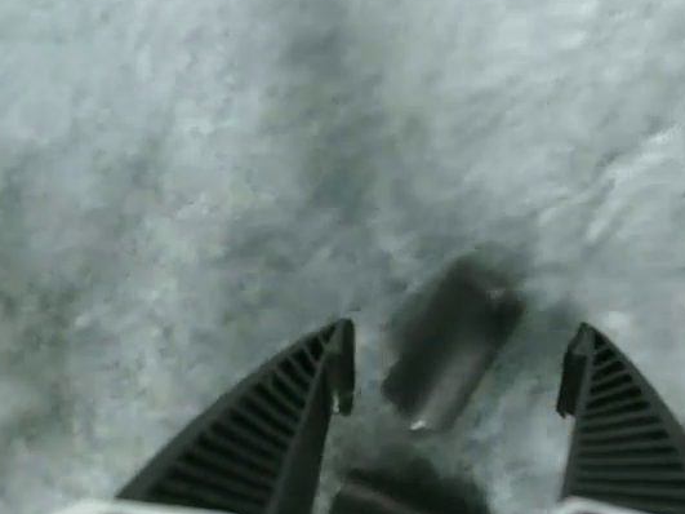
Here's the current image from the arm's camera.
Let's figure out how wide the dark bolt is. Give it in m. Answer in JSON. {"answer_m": 0.019}
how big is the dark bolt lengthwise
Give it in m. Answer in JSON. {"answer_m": 0.035}
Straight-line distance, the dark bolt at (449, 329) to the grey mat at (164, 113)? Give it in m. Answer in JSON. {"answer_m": 0.113}
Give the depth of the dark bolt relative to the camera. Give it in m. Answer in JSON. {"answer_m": 0.121}
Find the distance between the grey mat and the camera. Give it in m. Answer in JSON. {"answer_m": 0.176}
